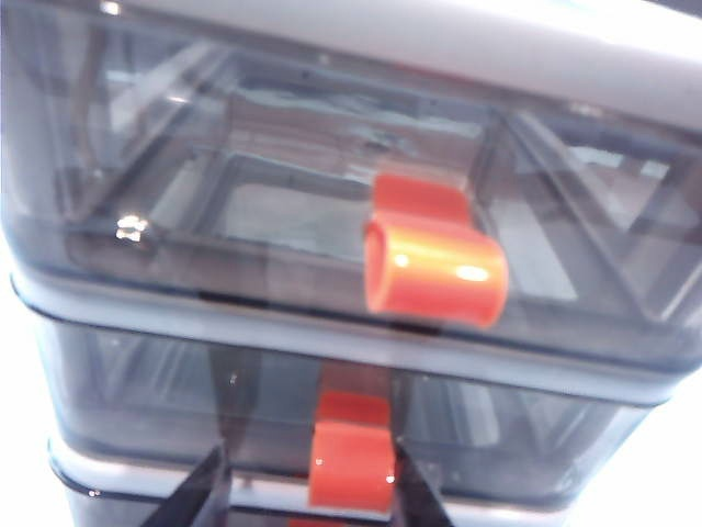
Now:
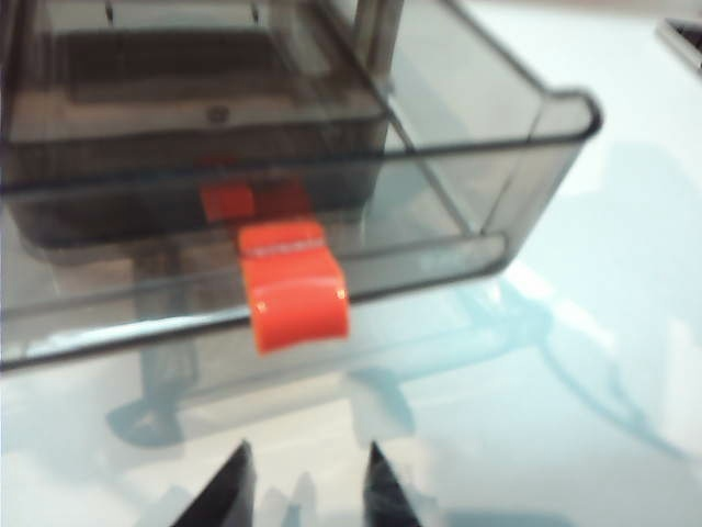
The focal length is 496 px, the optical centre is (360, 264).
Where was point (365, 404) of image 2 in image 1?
out of view
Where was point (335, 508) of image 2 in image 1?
out of view
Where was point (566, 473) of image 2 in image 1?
out of view
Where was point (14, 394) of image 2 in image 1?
out of view
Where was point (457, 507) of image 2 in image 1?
out of view
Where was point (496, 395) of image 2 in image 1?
out of view
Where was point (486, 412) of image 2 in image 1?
out of view
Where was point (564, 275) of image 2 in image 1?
out of view
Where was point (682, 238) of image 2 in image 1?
out of view
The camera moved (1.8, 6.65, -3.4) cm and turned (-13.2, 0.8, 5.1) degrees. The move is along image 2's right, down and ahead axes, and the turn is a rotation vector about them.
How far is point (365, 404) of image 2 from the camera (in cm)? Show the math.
Match in image 1: out of view, so can't triangulate
Depth ≈ 16.1 cm
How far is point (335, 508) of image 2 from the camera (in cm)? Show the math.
Match in image 1: out of view, so can't triangulate
Depth ≈ 13.7 cm
